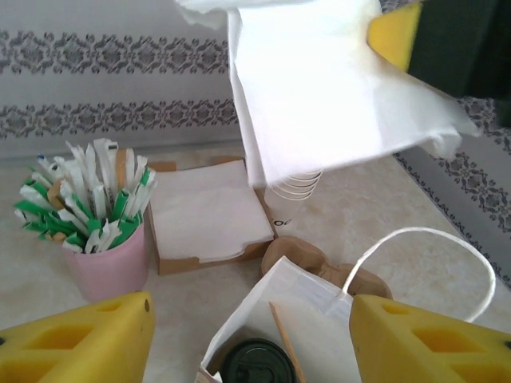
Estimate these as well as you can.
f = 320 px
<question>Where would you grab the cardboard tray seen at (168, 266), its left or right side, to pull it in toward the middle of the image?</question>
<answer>right</answer>
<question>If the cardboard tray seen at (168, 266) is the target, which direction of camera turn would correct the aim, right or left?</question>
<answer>left</answer>
